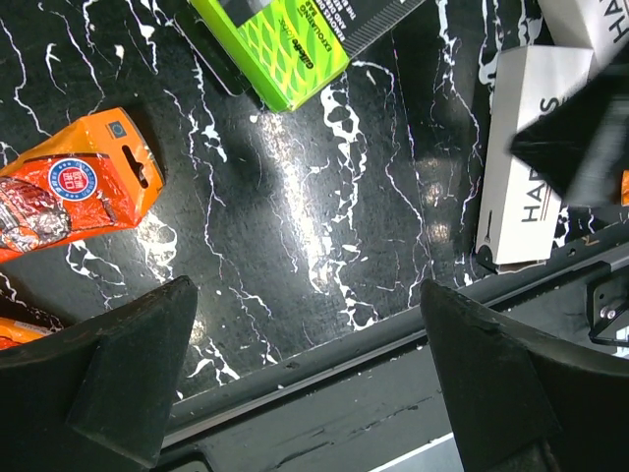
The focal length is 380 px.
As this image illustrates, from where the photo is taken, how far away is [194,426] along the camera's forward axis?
33.4cm

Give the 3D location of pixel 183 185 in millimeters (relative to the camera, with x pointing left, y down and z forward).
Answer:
(93, -38, 268)

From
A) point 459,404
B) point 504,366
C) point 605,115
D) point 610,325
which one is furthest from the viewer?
point 610,325

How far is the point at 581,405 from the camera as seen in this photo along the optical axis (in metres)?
0.064

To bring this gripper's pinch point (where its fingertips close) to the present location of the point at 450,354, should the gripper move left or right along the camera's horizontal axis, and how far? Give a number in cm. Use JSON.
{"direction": "right", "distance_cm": 4.6}

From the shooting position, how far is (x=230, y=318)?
0.307 metres

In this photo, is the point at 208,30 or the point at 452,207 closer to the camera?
the point at 208,30

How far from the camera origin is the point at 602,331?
1.335 ft

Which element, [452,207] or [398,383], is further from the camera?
[398,383]

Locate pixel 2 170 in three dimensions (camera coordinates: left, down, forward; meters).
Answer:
(0.180, -0.040, 0.218)

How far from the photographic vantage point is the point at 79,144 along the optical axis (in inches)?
8.79

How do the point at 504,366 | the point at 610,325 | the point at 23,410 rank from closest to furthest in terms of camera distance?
the point at 23,410 → the point at 504,366 → the point at 610,325

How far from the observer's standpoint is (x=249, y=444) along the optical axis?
0.346 metres

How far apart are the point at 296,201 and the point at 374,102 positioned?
94 millimetres

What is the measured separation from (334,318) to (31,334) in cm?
22.0

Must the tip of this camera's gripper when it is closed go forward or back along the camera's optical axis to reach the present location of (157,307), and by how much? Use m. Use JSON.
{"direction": "back", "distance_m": 0.036}

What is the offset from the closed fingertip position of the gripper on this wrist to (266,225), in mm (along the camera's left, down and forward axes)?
(35, -30, 143)

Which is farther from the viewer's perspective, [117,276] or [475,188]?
[475,188]

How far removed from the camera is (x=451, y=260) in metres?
0.344

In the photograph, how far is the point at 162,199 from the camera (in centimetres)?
26.7

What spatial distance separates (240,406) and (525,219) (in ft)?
0.957

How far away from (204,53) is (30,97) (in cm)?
11.1

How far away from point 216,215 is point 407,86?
17.2cm

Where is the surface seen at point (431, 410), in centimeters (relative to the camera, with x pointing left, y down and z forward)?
(-11.8, 17.3, 38.6)

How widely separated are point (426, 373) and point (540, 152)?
0.238m

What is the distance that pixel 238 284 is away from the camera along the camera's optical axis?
0.300 meters

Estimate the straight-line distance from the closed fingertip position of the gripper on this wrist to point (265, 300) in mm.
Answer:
168
